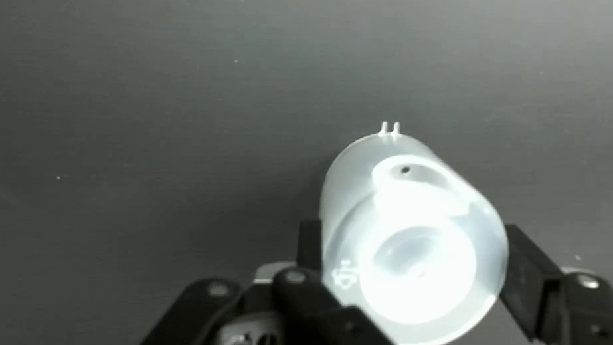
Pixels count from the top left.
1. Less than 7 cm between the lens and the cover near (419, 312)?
nope
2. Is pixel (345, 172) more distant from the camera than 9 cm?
yep
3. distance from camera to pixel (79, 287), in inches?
about 9 in
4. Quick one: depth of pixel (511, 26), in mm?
about 196 mm
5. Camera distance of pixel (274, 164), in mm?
about 211 mm
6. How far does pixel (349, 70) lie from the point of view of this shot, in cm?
about 20 cm
